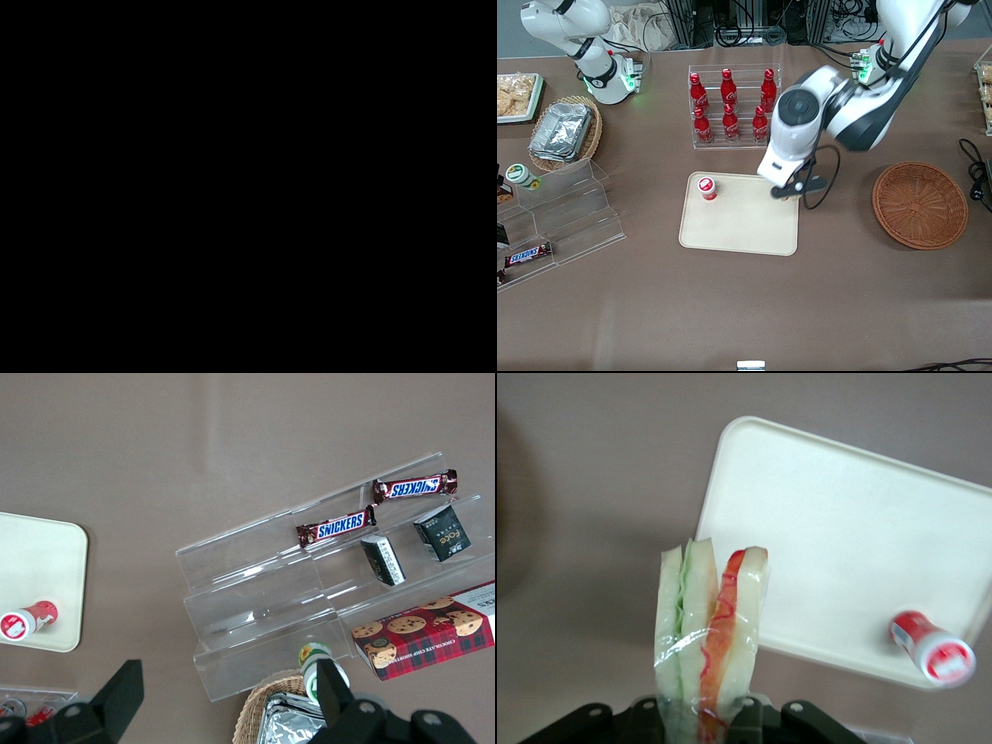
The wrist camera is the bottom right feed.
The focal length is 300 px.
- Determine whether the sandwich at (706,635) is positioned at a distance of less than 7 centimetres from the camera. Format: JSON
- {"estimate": false}
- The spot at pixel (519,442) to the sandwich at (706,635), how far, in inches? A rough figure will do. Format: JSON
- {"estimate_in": 15}
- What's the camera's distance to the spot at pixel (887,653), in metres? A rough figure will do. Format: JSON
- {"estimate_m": 0.40}
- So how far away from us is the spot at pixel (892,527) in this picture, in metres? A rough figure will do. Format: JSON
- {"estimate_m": 0.36}
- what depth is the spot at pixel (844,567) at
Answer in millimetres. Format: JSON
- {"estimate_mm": 373}
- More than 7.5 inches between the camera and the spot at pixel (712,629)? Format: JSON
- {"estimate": false}
